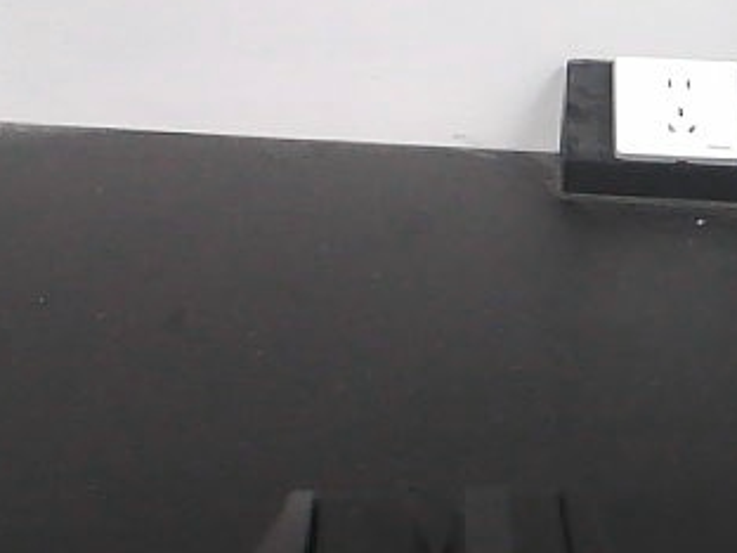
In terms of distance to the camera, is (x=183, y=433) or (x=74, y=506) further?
(x=183, y=433)

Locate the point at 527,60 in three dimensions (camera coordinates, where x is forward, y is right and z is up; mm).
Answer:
(803, 110, 149)

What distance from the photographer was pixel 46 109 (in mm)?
859

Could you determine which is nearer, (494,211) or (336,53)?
(494,211)

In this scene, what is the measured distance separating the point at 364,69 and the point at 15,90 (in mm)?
252

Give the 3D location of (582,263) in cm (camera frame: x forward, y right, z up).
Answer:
(64.5, 11.8, 0.7)

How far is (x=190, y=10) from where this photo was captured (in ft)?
2.682

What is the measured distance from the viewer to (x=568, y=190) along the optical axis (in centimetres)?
74.7

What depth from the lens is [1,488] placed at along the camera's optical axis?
443 mm

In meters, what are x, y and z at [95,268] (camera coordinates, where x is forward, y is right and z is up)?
(0.630, -0.144, 0.004)

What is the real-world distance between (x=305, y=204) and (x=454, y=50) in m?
0.171

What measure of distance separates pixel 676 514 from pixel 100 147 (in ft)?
1.694

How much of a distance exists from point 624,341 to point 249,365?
18.0 cm

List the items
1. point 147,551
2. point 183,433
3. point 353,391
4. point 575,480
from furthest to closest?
point 353,391, point 183,433, point 575,480, point 147,551

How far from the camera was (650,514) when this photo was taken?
0.430m

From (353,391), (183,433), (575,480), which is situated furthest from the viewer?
(353,391)

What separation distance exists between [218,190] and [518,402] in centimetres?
30.6

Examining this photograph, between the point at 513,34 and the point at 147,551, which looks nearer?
the point at 147,551

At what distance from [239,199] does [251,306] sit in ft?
0.506

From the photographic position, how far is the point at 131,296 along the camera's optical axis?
1.965 feet

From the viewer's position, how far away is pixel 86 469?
45.5 centimetres

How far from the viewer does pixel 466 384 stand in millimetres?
518

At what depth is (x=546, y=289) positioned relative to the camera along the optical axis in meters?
0.611
